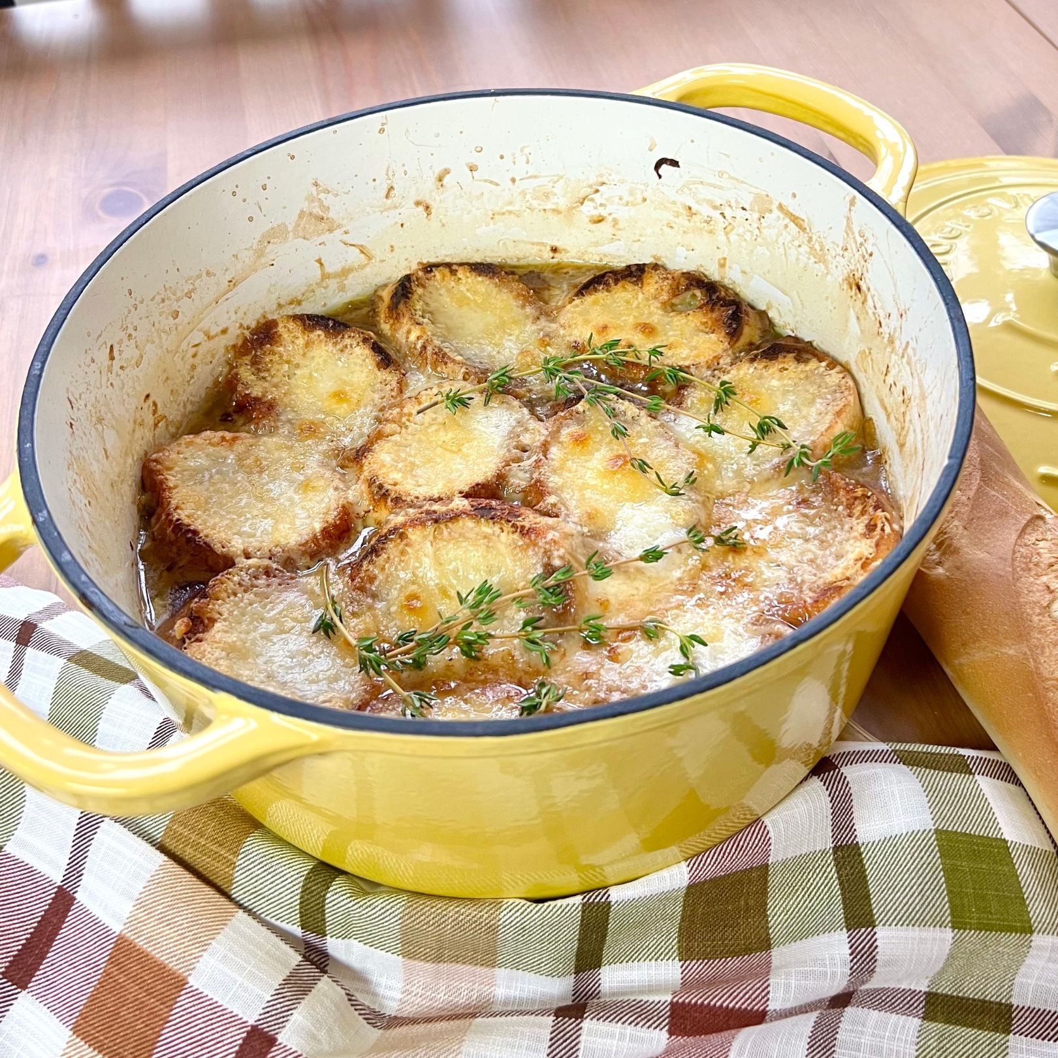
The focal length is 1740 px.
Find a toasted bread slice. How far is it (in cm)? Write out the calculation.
Location: (453, 569)
Edge pixels: (349, 590), (582, 578)
Apparent size = √((582 − 349)² + (590 − 578)²) = 233 px
Actual size ≈ 6.4 cm
Depth = focal length × actual size ÷ apparent size = 1740 × 6.4 ÷ 233 = 47.8 cm
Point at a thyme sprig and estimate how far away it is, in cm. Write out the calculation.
Location: (528, 634)
Edge pixels: (312, 631), (744, 545)
Apparent size = √((744 − 312)² + (631 − 545)²) = 440 px
Actual size ≈ 11.5 cm
Depth = focal length × actual size ÷ apparent size = 1740 × 11.5 ÷ 440 = 45.5 cm
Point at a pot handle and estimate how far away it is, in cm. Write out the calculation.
Location: (806, 111)
Edge pixels: (641, 88), (916, 158)
Apparent size = √((916 − 641)² + (158 − 88)²) = 284 px
Actual size ≈ 8.7 cm
Depth = focal length × actual size ÷ apparent size = 1740 × 8.7 ÷ 284 = 53.3 cm
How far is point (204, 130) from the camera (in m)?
0.741
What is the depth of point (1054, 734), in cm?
45.3
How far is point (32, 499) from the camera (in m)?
0.426
